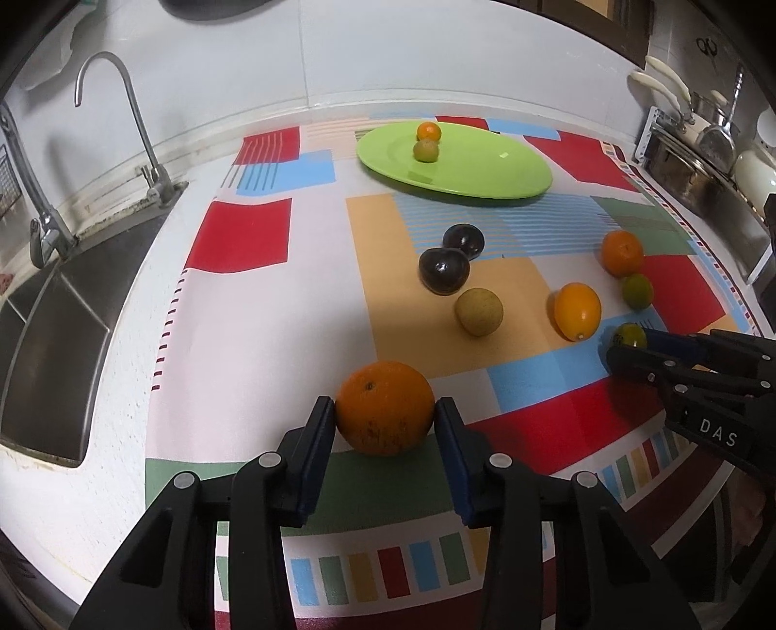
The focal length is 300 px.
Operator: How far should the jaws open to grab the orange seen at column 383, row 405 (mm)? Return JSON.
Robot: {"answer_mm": 38}
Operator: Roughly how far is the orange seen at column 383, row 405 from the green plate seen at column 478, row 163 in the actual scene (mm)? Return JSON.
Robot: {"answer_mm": 308}
